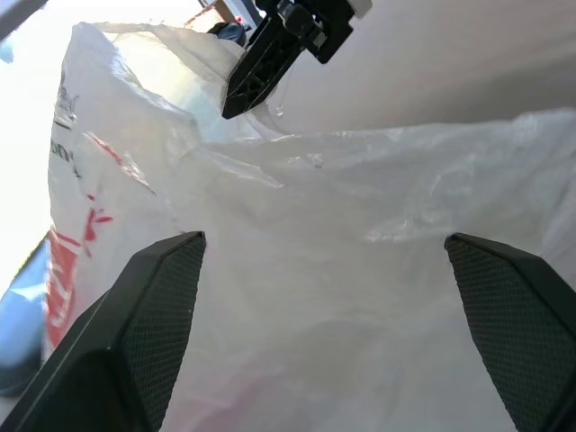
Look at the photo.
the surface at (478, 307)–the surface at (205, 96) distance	21.0 cm
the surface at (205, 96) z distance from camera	24.0 cm
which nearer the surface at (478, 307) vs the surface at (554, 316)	The surface at (554, 316)
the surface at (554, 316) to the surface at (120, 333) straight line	7.6 cm
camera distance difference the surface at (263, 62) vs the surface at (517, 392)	15.2 cm
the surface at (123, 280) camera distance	7.3 cm
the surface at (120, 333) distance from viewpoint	6.0 cm
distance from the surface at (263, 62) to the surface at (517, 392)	21.2 cm
